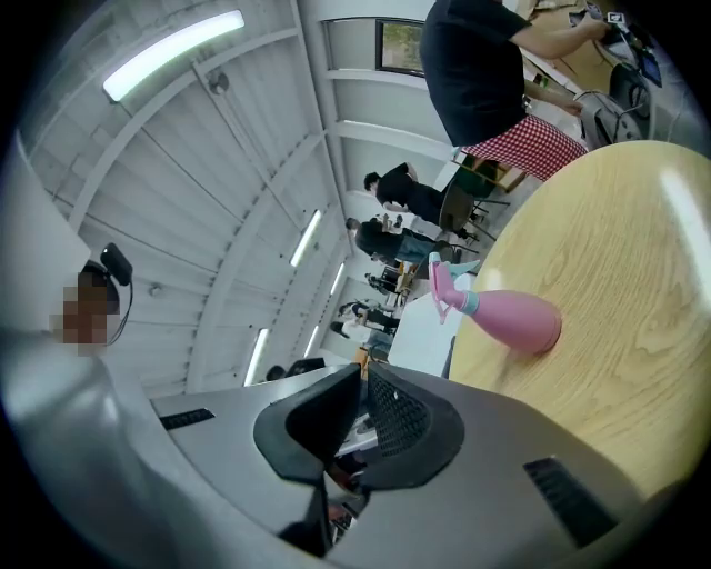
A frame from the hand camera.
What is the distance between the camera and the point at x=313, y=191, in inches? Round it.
~114 in.
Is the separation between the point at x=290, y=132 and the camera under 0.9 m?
No.
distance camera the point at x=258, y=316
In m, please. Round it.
~2.57 m.
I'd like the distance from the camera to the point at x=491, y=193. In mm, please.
~1496 mm.
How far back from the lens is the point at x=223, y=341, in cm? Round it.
~191 cm.
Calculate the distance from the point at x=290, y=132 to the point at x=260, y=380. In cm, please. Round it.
~424 cm.
